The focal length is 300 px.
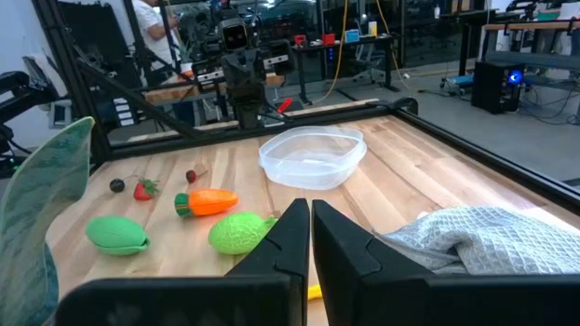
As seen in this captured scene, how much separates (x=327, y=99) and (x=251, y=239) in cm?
389.2

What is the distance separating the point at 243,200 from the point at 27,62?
3.208 meters

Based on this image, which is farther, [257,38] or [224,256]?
[257,38]

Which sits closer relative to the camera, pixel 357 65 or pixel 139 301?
pixel 139 301

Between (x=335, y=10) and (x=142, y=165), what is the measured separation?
4.246 metres

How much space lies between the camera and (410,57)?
15.341 feet

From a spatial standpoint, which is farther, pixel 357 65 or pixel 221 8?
pixel 357 65

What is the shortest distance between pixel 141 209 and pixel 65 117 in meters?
2.822

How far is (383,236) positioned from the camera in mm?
348

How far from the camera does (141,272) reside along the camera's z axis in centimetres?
35.5

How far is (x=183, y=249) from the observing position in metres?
0.386

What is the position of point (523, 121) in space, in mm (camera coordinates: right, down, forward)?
(2145, -381, 2748)

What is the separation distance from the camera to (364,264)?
63 mm

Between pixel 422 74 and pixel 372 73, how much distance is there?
2.757 ft

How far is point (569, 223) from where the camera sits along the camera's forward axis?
344 mm

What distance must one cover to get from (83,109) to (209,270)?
53.9 cm

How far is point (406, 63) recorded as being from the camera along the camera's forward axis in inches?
185.95

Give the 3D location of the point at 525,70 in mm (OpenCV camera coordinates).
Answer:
(2396, -942, 3039)

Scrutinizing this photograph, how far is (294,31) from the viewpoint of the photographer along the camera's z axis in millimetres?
4297

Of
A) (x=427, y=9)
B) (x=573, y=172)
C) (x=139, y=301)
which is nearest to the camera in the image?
(x=139, y=301)

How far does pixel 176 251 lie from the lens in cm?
38.4

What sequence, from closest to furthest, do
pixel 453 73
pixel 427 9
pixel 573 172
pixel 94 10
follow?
1. pixel 573 172
2. pixel 94 10
3. pixel 427 9
4. pixel 453 73

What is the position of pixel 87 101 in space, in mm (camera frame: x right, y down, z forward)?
(-446, -137, 658)
